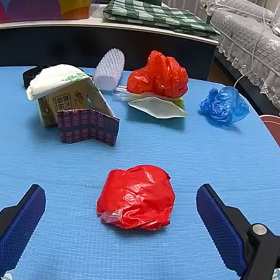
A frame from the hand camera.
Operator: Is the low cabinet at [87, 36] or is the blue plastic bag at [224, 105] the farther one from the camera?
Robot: The low cabinet, by depth.
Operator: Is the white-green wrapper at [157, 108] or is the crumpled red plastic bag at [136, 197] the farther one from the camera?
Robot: The white-green wrapper, by depth.
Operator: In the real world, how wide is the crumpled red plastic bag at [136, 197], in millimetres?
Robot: The crumpled red plastic bag at [136, 197]: about 75 millimetres.
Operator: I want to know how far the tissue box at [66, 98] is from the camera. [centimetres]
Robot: I'd estimate 28.3 centimetres.
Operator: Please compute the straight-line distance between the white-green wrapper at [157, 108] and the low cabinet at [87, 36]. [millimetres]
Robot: roughly 222 millimetres
